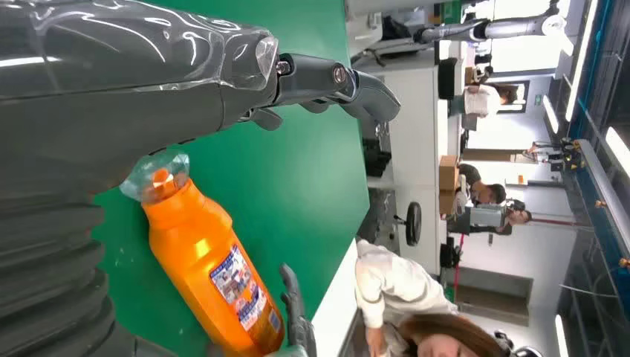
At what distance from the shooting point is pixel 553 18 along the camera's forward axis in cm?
117.6

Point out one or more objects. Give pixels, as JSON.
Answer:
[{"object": "bottle", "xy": [208, 268]}]

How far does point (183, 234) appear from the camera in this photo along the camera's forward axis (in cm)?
27.4
